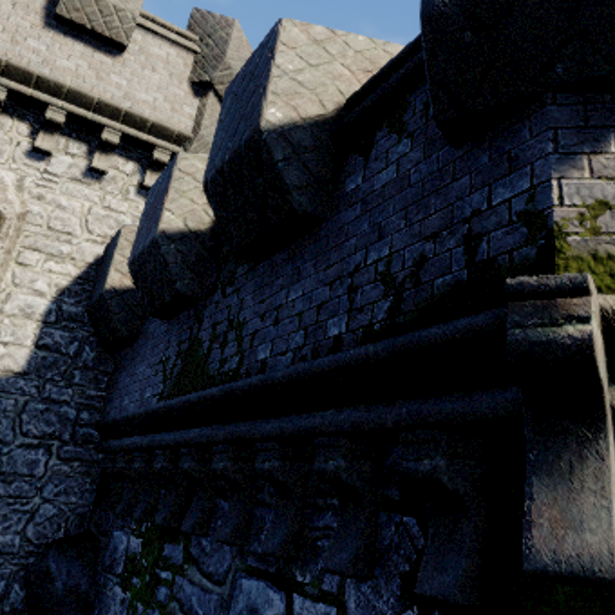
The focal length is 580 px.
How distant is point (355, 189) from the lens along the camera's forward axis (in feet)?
14.8

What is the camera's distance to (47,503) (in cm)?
1032

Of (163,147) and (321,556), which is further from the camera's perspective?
(163,147)

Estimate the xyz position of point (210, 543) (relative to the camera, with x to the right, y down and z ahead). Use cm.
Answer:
(-94, 238, 645)

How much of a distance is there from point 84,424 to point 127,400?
6.19 feet

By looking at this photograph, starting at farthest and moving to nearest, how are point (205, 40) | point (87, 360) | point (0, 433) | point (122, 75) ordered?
1. point (205, 40)
2. point (122, 75)
3. point (87, 360)
4. point (0, 433)

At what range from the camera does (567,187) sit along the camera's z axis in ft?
8.64

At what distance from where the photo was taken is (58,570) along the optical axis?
9784 mm

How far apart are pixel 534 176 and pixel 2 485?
9945 mm

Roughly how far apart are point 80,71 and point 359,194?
9.26 metres

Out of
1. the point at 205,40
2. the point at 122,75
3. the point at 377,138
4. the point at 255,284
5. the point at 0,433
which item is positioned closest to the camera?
the point at 377,138

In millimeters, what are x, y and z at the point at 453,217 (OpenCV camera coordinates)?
(868, -541, 3295)

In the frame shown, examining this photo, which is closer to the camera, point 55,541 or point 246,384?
point 246,384

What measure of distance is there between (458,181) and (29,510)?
9.46 m

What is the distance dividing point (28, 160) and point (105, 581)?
288 inches

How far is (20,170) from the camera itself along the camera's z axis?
11048 mm

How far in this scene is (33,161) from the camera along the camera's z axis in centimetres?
1118

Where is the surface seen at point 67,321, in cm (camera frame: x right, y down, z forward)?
(-418, 15, 1096)

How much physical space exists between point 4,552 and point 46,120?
732cm

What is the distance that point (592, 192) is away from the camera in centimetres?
259

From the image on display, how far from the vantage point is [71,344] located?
10920mm

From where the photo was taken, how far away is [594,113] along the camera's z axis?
2.72 m

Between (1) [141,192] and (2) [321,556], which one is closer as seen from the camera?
(2) [321,556]
